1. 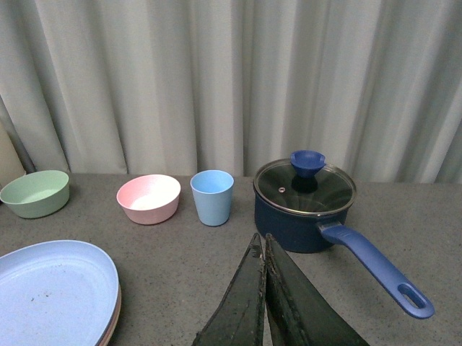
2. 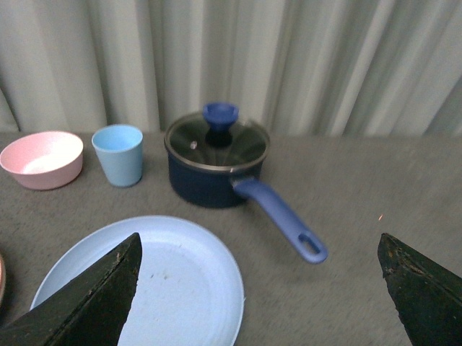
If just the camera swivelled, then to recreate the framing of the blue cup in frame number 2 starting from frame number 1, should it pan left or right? Right
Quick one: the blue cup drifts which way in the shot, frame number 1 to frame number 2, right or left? Left
